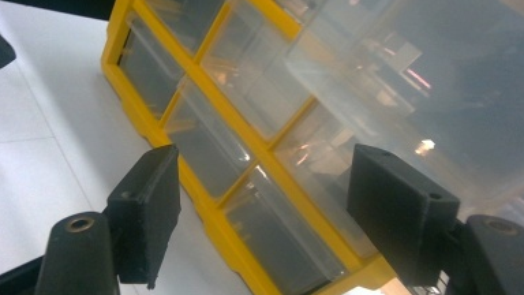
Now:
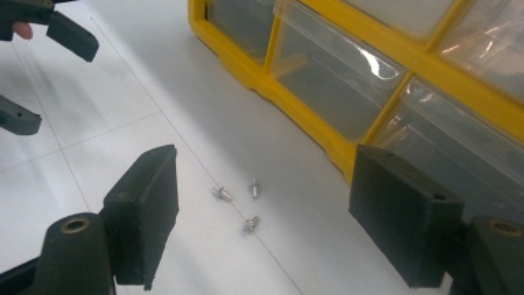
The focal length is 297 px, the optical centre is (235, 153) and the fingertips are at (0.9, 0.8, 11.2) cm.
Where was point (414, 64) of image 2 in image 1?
[260, 156]
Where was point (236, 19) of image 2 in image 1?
[145, 76]
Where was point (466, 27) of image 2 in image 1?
[291, 141]
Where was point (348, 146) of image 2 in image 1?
[211, 201]
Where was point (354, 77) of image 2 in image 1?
[223, 150]
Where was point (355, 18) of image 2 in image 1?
[231, 113]
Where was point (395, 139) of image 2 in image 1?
[245, 203]
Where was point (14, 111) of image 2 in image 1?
out of view
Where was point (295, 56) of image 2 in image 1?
[187, 120]
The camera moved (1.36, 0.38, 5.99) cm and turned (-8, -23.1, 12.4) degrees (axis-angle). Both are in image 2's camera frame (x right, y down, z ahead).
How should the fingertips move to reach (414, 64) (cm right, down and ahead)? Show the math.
In image 1: (260, 156)
Lens distortion: small
With the camera's turn undone = (260, 156) rotated by (8, 23.1, -12.4) degrees = (388, 91)
Parallax in y = 91 − 64 = 27 px
Pixels from centre = 91 − 153 = -62 px
Depth = (focal length × move down − pixels from centre × move ahead) / parallax = (297 × 0.38 − (-62) × 5.99) / 27 = (112.86 − (-371.38)) / 27 = 484.24 / 27 = 17.9 cm
Right of the camera = (x − centre x) × depth / focal length = (414 − 235) × 17.9 / 297 = 10.8 cm
Down from the camera = (y − centre y) × depth / focal length = (64 − 153) × 17.9 / 297 = -5.4 cm
From the fingertips = (right, down, depth) − fingertips = (10.8, -5.4, 17.9) − (0.9, 0.8, 11.2) = (9.9, -6.2, 6.7) cm
Between the fingers? no
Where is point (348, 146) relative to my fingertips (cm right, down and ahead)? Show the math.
In image 1: (211, 201)
Lens distortion: small
With the camera's turn undone = (211, 201) rotated by (8, 23.1, -12.4) degrees = (340, 151)
Parallax in x = 340 − 348 = -8 px, too small to triangulate
Depth ≈ 24.6 cm
Right of the camera = (x − centre x) × depth / focal length = (348 − 235) × 24.6 / 297 = 9.4 cm
Down from the camera = (y − centre y) × depth / focal length = (146 − 153) × 24.6 / 297 = -0.6 cm
From the fingertips = (right, down, depth) − fingertips = (9.4, -0.6, 24.6) − (0.9, 0.8, 11.2) = (8.5, -1.4, 13.4) cm
Between the fingers? no
